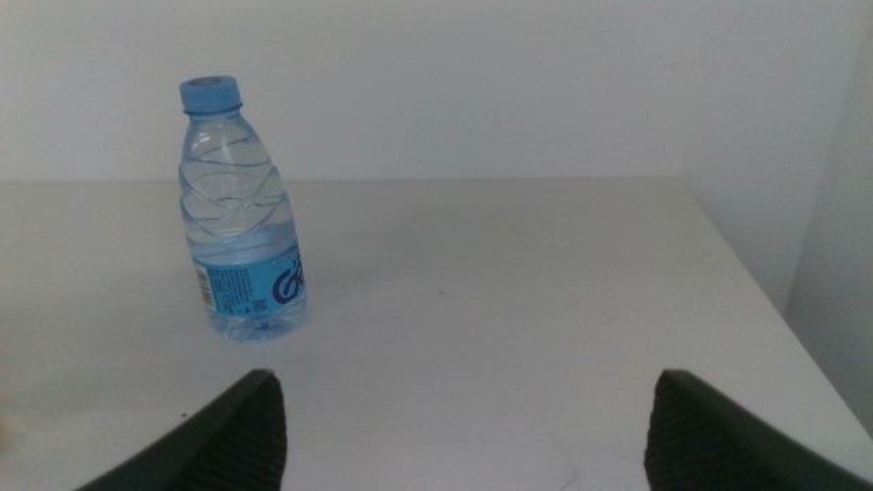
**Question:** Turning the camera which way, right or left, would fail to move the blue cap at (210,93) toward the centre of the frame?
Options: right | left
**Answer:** right

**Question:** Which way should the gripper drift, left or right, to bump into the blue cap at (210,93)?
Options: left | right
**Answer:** left

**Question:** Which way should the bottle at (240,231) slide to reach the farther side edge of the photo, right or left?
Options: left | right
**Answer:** right

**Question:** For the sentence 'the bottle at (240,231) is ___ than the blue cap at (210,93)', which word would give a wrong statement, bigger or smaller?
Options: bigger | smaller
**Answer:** smaller

